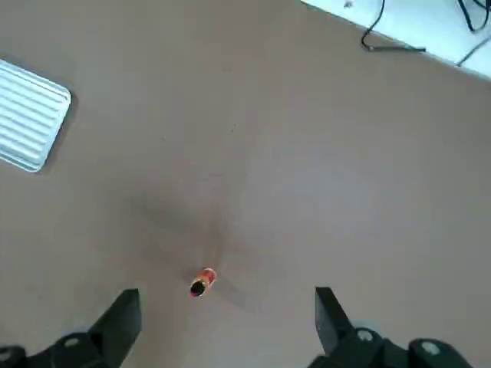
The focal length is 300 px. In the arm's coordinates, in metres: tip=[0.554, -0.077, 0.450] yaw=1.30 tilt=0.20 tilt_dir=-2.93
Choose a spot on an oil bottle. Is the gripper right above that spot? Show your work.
Oil bottle: pixel (201, 282)
Going straight down, the gripper lands at: (263, 225)
Error right in the picture ≈ -0.107 m
Error up in the picture ≈ -0.094 m
Picture right, in the arm's axes = (cos(yaw), sin(yaw)) = (cos(1.30), sin(1.30)) = (0.267, 0.964)
Picture up, in the arm's axes = (-sin(yaw), cos(yaw)) = (-0.964, 0.267)
Move = error right × picture right + error up × picture up = -0.107 × (0.267, 0.964) + (-0.094) × (-0.964, 0.267) = (0.062, -0.128) m
Goal = tip + move = (0.554, -0.077) + (0.062, -0.128) = (0.616, -0.205) m
Length of the move = √(0.062² + (-0.128)²) = 0.142 m
Lined up (within 0.02 m)? 0.142 ≥ 0.02, so no
